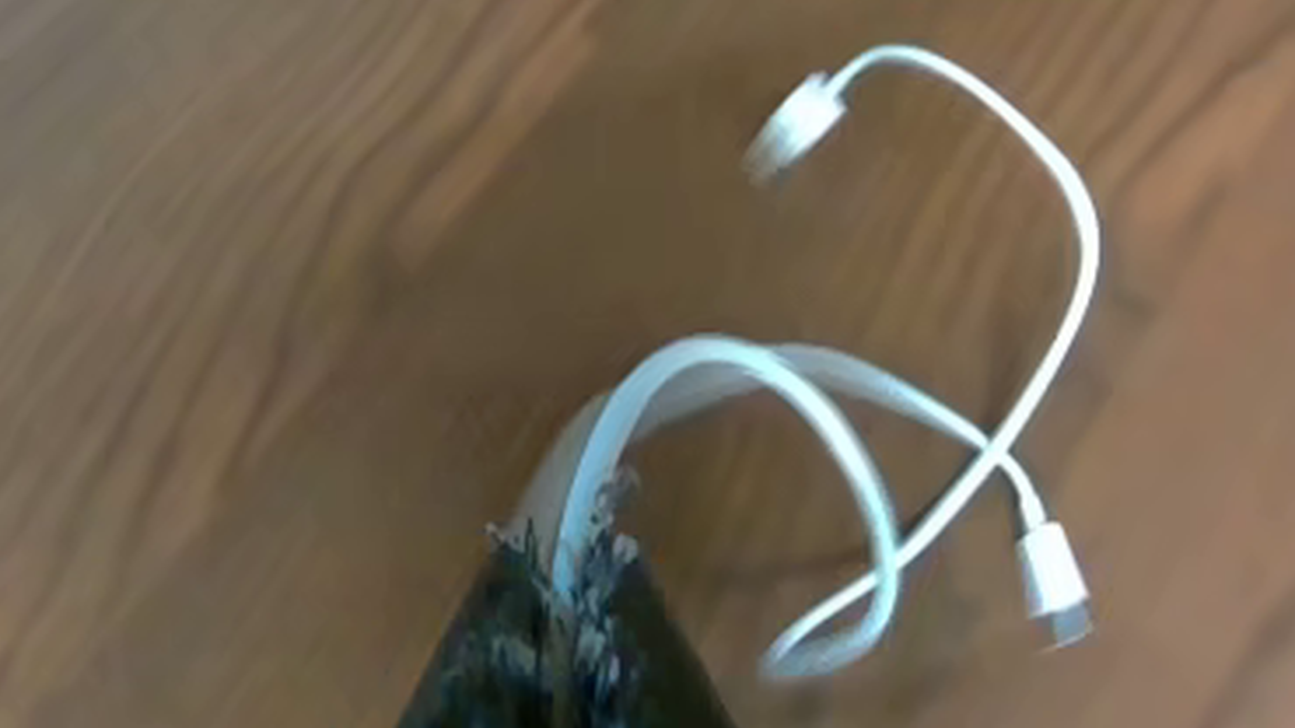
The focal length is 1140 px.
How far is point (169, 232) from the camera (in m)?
0.381
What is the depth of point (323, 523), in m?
0.309
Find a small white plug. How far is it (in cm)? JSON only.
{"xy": [806, 117], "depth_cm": 33.5}
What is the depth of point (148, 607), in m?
0.310
